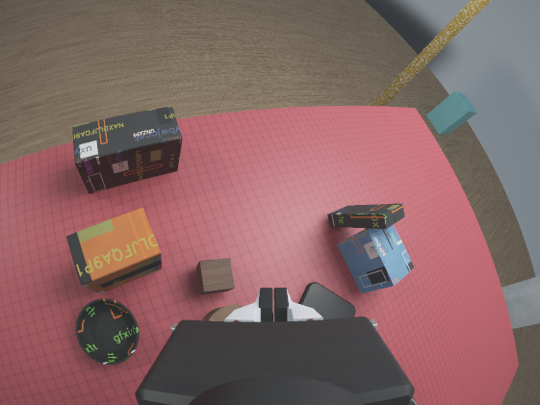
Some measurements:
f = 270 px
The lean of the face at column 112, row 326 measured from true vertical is 90 degrees.
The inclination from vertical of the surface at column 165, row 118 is 90 degrees.
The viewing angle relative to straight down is 33 degrees.
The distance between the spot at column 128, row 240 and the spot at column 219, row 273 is 3.5 in.
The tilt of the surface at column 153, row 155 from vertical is 0 degrees.
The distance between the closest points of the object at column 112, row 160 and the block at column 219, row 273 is 4.3 in.
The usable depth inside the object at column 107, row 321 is 0.6 in.
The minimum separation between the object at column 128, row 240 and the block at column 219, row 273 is 1.4 in.
